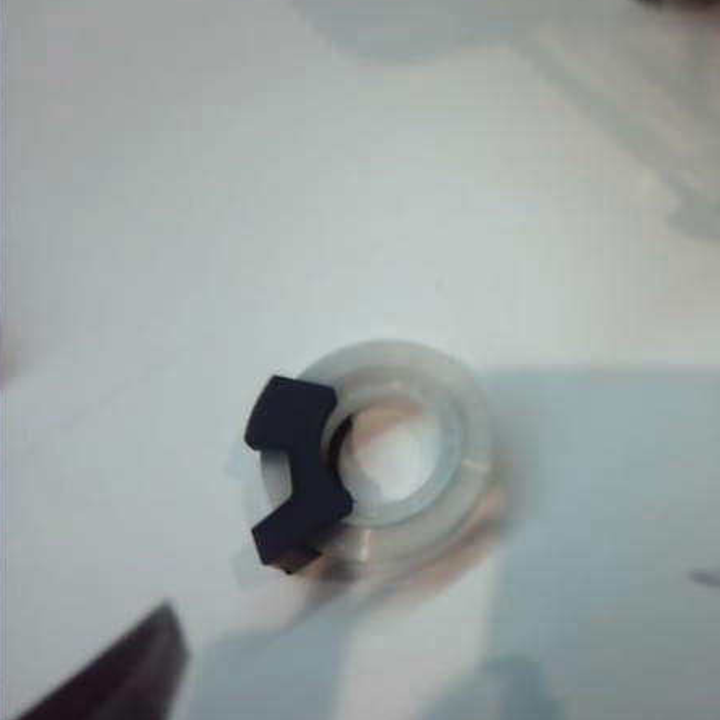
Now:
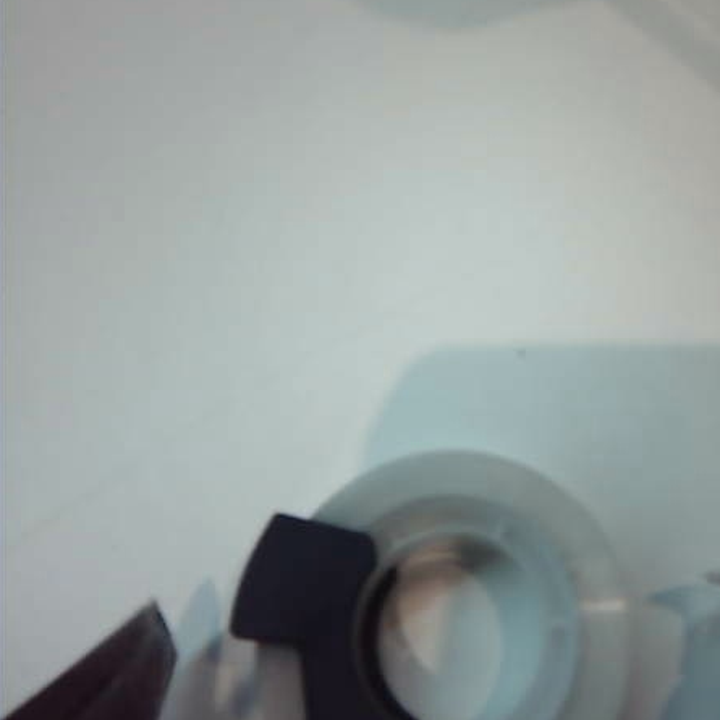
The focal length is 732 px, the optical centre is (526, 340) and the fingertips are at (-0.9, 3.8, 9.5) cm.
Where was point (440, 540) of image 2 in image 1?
[378, 394]
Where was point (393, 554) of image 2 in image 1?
[348, 403]
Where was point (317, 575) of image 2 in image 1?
[300, 410]
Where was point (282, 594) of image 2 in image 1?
[277, 421]
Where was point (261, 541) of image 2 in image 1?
[264, 391]
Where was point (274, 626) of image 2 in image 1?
[272, 438]
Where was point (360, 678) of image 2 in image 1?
[326, 469]
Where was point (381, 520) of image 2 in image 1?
[340, 379]
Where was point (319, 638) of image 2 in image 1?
[300, 445]
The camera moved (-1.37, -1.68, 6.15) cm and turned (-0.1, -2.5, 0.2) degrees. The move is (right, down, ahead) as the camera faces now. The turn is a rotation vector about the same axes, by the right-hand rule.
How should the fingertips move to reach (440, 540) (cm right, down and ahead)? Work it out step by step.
Same point in image 1: (378, 394)
Lens distortion: small
With the camera's turn undone = (378, 394) rotated by (0.1, 2.5, -0.2) degrees = (411, 393)
Shift in y = 393 - 540 = -147 px
Pixels from centre = 393 - 340 = 53 px
Depth = (focal length * move down - pixels from centre * move ahead) / shift = (732 * (-1.68) - 53 * 6.15) / (-147) = (-1229.76 - 325.95) / (-147) = -1555.71 / (-147) = 10.6 cm
Right of the camera = (x - centre x) * depth / focal length = (440 - 526) * 10.6 / 732 = -1.2 cm
Down from the camera = (y - centre y) * depth / focal length = (540 - 340) * 10.6 / 732 = 2.9 cm
Offset = (right, down, depth) - fingertips = (-1.2, 2.9, 10.6) - (-0.9, 3.8, 9.5) = (-0.3, -0.9, 1.1) cm
Is that point where the fingertips would close? maybe
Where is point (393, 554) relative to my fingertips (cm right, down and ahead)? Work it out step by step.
Same point in image 1: (348, 403)
Lens distortion: small
With the camera's turn undone = (348, 403) rotated by (0.1, 2.5, -0.2) degrees = (382, 402)
Shift in y = 402 - 554 = -152 px
Pixels from centre = 402 - 340 = 62 px
Depth = (focal length * move down - pixels from centre * move ahead) / shift = (732 * (-1.68) - 62 * 6.15) / (-152) = (-1229.76 - 381.3) / (-152) = -1611.06 / (-152) = 10.6 cm
Right of the camera = (x - centre x) * depth / focal length = (393 - 526) * 10.6 / 732 = -1.9 cm
Down from the camera = (y - centre y) * depth / focal length = (554 - 340) * 10.6 / 732 = 3.1 cm
Offset = (right, down, depth) - fingertips = (-1.9, 3.1, 10.6) - (-0.9, 3.8, 9.5) = (-1.0, -0.7, 1.1) cm
Is that point where the fingertips would close? maybe
